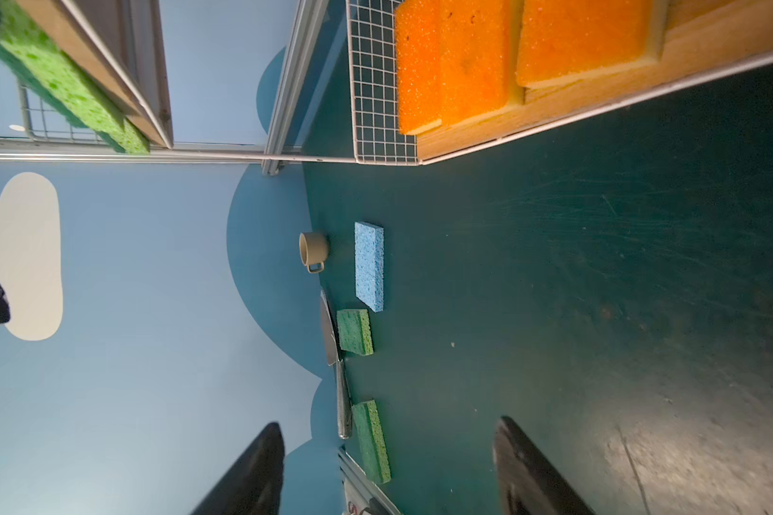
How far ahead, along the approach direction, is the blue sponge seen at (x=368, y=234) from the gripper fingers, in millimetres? 380
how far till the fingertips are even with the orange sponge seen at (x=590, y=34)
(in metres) 0.137
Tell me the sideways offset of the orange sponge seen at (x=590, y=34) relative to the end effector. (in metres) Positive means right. 0.108
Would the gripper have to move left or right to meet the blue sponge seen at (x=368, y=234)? left
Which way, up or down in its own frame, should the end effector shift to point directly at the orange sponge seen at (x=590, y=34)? up
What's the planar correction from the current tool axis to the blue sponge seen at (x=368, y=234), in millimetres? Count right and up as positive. -21, -93
